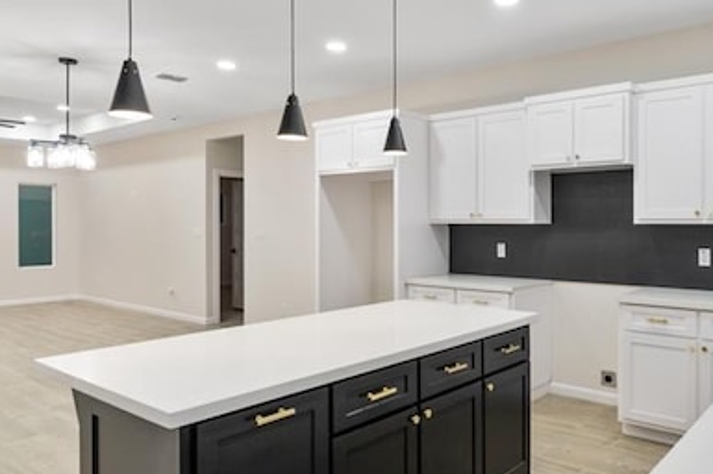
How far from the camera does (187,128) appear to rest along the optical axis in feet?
28.5

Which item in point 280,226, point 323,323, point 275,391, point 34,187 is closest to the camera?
point 275,391

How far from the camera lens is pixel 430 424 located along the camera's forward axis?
2.28 m

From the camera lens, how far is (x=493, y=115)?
4508 mm

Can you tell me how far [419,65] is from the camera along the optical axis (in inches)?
198

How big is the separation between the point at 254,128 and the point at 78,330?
3.55m

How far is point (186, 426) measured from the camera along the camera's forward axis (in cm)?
160

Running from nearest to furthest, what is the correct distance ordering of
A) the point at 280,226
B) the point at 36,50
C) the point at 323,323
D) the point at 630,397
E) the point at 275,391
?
the point at 275,391
the point at 323,323
the point at 630,397
the point at 36,50
the point at 280,226

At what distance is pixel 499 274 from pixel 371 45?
7.25 feet

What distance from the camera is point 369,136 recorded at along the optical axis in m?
5.09

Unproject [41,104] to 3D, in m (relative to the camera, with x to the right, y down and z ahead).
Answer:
(-3.93, -1.69, 7.93)

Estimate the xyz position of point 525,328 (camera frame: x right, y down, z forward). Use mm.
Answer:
(857, 465, 2768)

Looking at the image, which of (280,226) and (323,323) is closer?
(323,323)

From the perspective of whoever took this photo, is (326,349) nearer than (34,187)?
Yes

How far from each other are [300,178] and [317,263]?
1574mm

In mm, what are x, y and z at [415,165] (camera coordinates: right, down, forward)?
(529, -616, 4867)

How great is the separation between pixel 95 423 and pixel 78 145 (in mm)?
4774

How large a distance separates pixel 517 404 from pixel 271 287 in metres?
4.88

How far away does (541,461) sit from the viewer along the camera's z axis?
3216 mm

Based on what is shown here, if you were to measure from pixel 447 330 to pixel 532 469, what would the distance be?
129cm

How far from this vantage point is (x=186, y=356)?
7.08ft

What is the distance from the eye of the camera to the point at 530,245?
15.2 feet
